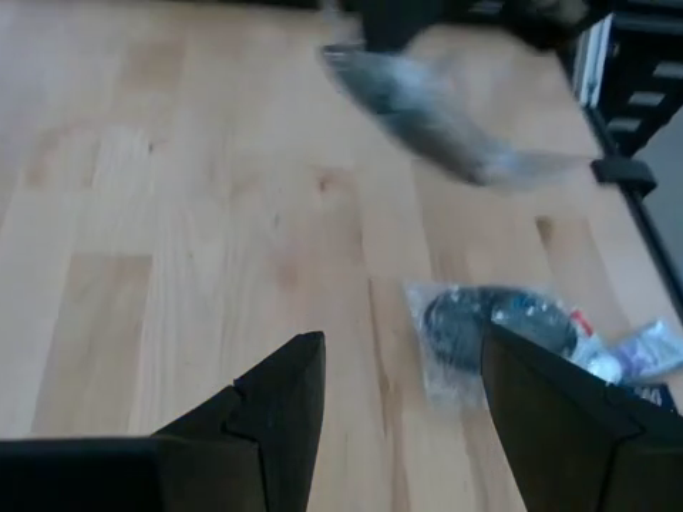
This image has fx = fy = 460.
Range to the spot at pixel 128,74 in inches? Maybe 15.1 in.
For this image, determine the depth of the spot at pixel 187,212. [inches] The spot at pixel 187,212 sits about 12.7 in away.
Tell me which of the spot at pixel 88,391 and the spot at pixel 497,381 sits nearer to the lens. I'd say the spot at pixel 497,381.
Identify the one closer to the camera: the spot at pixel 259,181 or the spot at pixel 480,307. The spot at pixel 480,307, by the look of it.
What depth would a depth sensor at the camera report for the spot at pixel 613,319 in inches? Around 12.6 in.
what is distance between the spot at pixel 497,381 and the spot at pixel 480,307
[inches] I'd say 8.1 in.
